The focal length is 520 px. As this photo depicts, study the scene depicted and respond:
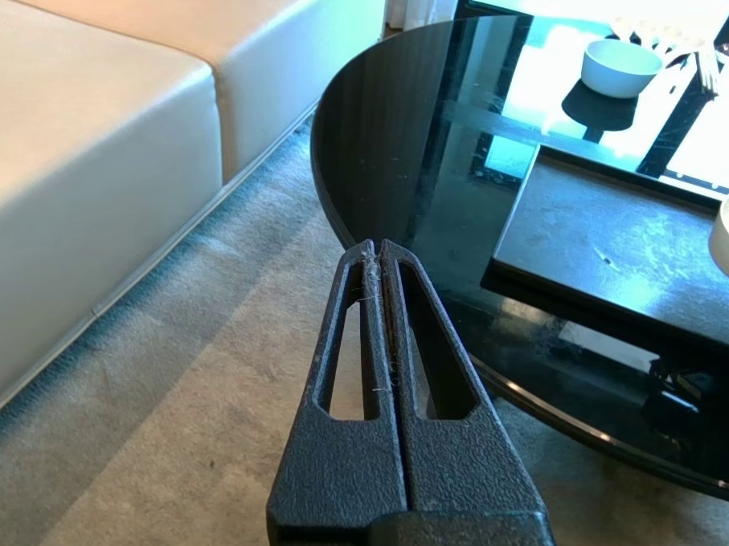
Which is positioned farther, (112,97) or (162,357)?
(162,357)

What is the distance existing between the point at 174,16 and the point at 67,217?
1.662 ft

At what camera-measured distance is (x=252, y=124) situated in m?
1.080

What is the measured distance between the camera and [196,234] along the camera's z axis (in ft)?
3.916

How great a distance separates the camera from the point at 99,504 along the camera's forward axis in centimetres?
74.4

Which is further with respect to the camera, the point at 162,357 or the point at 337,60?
the point at 337,60

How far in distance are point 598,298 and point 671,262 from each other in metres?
0.120

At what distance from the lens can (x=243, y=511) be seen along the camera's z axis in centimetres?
76.5

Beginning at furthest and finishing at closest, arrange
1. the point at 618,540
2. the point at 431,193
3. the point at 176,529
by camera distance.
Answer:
the point at 618,540, the point at 176,529, the point at 431,193

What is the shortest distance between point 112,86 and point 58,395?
0.521 meters

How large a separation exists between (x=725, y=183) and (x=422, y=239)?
0.432m

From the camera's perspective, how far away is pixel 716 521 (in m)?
0.862

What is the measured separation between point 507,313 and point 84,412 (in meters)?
0.724

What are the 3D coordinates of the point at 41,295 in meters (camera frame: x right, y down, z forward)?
(-0.439, 0.030, 0.684)

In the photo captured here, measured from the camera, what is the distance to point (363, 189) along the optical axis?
0.612 m

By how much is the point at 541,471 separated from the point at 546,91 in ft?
2.007

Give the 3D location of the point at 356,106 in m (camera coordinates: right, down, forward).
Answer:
(-0.013, -0.232, 0.740)

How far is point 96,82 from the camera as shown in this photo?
76.9 centimetres

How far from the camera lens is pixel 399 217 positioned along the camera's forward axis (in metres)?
0.580

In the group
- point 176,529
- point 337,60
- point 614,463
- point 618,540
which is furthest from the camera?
point 337,60

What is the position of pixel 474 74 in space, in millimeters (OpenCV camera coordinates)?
(172, -313, 848)

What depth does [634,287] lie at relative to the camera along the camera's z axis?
53.4cm

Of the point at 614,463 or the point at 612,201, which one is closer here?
the point at 612,201
